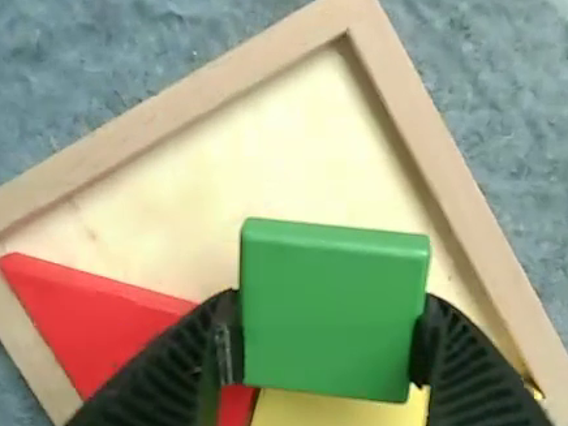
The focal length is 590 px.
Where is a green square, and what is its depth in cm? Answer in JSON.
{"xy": [332, 305], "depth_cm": 11.3}
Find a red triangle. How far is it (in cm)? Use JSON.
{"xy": [82, 313], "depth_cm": 14.4}
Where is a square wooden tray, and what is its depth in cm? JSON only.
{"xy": [447, 188], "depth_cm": 14.1}
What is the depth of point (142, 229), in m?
0.149
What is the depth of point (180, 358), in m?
0.101
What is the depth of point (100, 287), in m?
0.144
